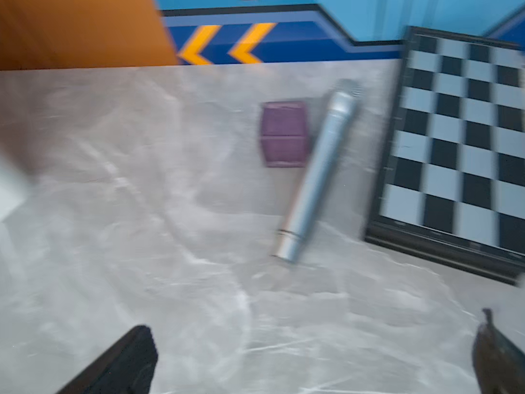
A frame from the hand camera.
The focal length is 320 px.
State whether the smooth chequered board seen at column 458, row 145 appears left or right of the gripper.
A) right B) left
A) right
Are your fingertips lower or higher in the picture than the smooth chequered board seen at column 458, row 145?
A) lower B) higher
A) lower
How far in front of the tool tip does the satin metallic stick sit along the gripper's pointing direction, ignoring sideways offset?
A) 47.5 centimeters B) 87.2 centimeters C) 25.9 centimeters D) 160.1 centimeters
C) 25.9 centimeters
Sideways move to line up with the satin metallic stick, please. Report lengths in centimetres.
right by 0.5 centimeters
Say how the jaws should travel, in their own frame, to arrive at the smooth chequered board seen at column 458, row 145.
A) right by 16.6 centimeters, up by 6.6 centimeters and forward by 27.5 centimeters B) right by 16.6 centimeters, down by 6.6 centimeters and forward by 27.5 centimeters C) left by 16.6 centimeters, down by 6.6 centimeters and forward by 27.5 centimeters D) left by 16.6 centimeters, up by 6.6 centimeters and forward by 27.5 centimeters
B) right by 16.6 centimeters, down by 6.6 centimeters and forward by 27.5 centimeters
